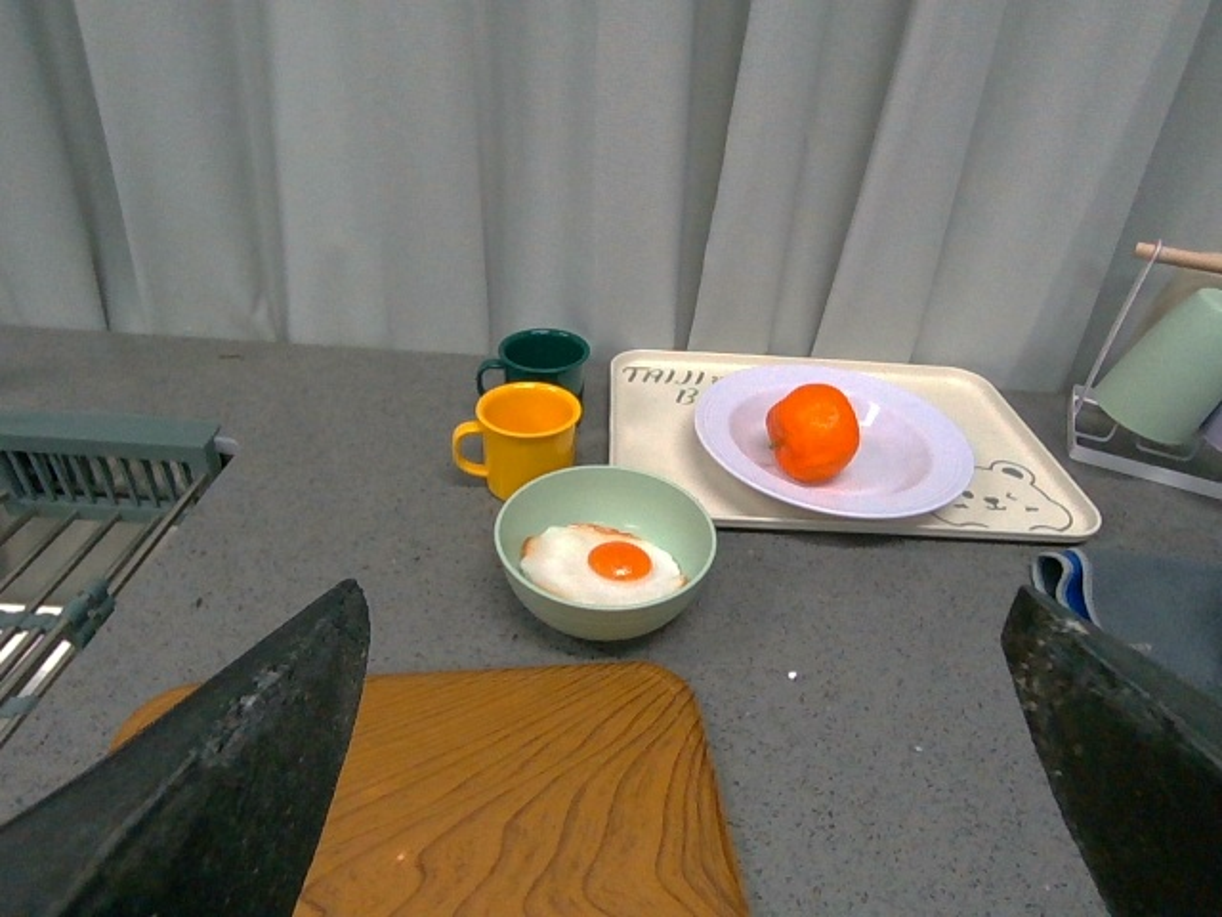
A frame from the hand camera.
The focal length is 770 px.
Question: Is the orange near x=812, y=421 too wide for a parallel gripper with a 0.03 meters stroke? Return a boolean.
Answer: True

Question: which way should the orange near x=812, y=421 move sideways to be horizontally centered in the image? one word please.
Answer: Left

Question: Left or right: in which direction does the plate near x=913, y=463 need to move to be horizontally centred, with the camera kept still?
Answer: Left

